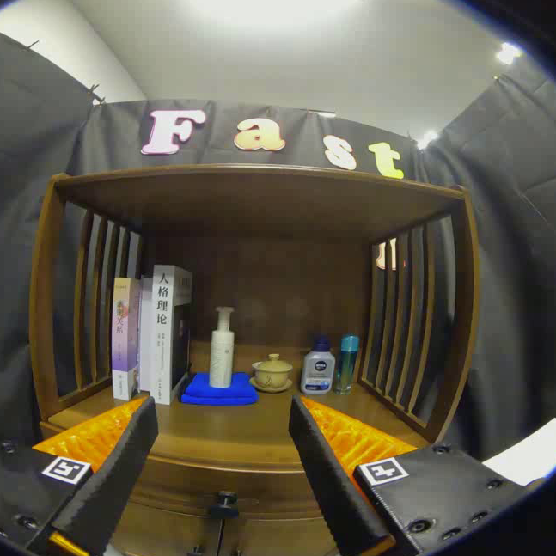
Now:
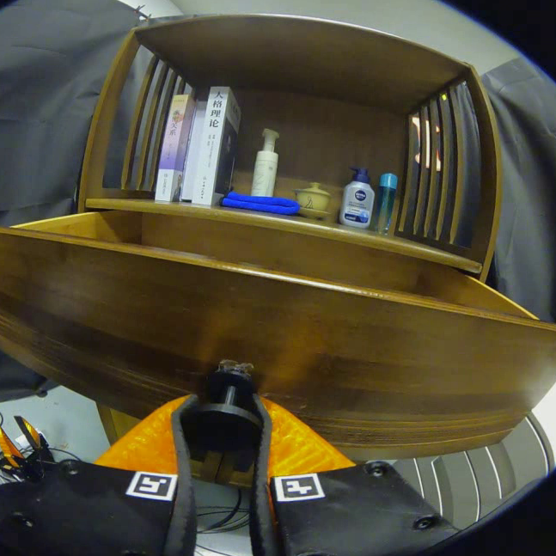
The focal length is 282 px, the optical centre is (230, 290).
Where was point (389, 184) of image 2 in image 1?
[351, 347]
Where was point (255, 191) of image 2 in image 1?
[213, 377]
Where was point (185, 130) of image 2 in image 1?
[132, 323]
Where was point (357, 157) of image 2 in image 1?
[317, 304]
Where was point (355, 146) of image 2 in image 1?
[316, 292]
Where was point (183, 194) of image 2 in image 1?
[141, 390]
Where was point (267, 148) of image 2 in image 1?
[222, 327]
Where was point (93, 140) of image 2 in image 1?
[37, 365]
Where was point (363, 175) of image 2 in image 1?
[324, 344]
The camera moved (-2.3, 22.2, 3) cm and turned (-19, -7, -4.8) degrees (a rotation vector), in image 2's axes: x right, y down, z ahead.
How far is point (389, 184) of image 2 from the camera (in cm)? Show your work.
Match in image 1: (351, 347)
Lens distortion: too large to triangulate
Depth ≈ 45.5 cm
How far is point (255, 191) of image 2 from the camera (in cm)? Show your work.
Match in image 1: (213, 377)
Lens distortion: too large to triangulate
Depth ≈ 50.9 cm
